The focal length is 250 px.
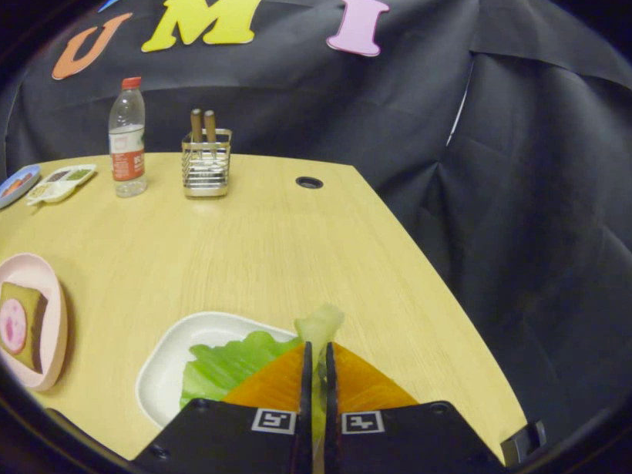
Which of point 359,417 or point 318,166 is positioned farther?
point 318,166

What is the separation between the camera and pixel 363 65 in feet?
1.832

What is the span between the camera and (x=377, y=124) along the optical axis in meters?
0.690

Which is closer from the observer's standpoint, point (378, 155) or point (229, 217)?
point (229, 217)

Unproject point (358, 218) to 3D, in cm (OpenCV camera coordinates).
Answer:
(7.0, -3.5, 41.0)

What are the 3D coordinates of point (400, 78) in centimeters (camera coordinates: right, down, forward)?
(25.2, -57.1, 58.5)

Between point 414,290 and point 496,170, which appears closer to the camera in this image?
point 414,290

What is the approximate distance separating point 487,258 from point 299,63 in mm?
842

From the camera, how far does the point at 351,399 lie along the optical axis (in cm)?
8.0

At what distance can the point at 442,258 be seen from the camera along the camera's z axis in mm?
747

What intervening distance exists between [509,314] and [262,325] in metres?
0.665

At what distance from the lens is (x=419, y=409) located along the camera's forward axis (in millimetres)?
60

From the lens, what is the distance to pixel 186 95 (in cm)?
52.4

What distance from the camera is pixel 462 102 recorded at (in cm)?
61.4

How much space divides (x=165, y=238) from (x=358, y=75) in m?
0.706

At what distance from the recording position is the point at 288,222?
366 millimetres

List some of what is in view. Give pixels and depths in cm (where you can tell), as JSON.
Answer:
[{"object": "blue plate", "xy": [15, 186]}, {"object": "small white divided tray", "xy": [61, 183]}, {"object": "wire utensil holder", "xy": [206, 165]}, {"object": "pink plate", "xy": [55, 316]}, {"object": "wooden table", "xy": [264, 248], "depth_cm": 30.7}, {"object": "clear water bottle", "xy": [128, 139]}]

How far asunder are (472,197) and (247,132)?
711 millimetres
